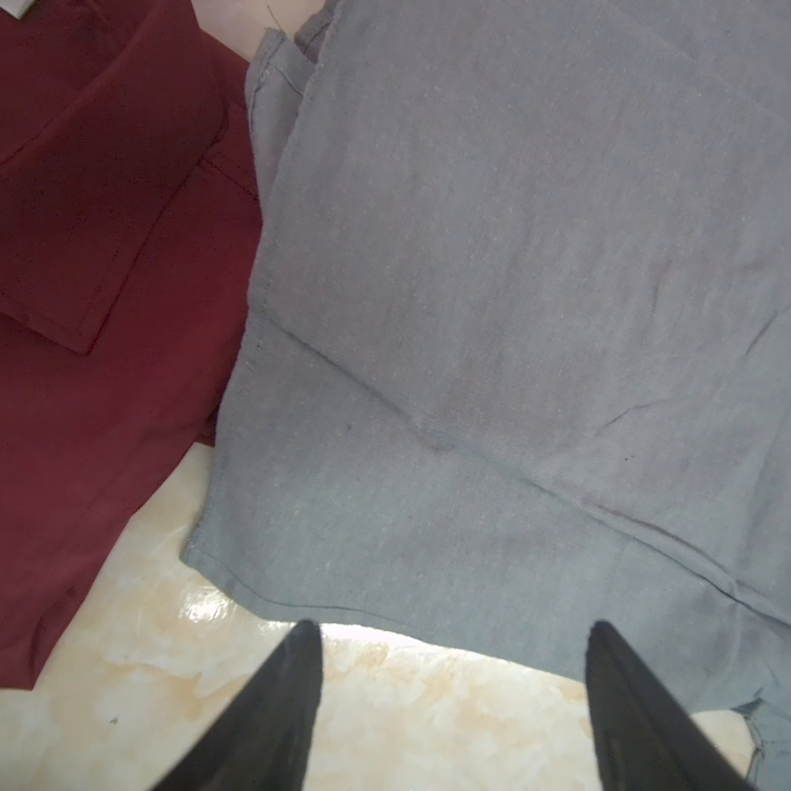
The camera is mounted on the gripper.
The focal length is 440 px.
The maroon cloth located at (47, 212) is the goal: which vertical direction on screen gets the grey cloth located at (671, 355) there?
up
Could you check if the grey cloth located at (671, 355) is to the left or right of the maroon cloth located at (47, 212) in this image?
right
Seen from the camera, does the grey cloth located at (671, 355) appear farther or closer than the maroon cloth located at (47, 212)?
farther
